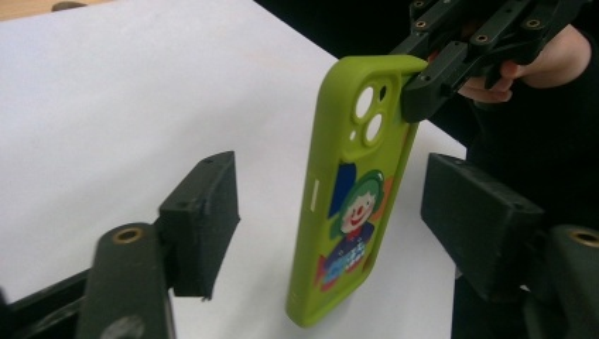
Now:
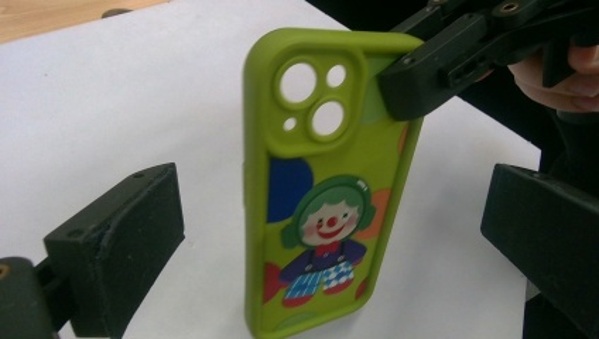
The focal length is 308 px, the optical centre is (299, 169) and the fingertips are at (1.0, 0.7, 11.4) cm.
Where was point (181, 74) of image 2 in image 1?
[146, 72]
